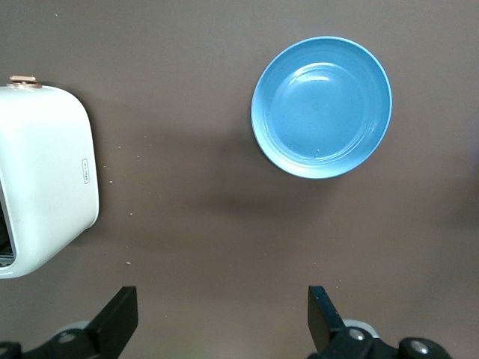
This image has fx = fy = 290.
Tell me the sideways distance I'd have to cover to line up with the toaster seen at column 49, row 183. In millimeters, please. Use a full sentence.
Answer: The lateral offset of the toaster seen at column 49, row 183 from the gripper fingertips is 227 millimeters to the left.
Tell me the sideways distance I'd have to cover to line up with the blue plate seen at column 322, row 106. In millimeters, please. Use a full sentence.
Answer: The lateral offset of the blue plate seen at column 322, row 106 from the gripper fingertips is 129 millimeters to the right.
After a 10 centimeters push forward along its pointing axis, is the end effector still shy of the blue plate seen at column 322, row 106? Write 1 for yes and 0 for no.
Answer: 1
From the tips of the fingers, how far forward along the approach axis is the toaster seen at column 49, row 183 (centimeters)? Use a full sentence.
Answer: Along the gripper's pointing direction, the toaster seen at column 49, row 183 lies ahead of the fingertips by 19.4 centimeters.
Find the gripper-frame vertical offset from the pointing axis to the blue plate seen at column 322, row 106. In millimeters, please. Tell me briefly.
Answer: It's 151 millimeters up in the gripper's frame.
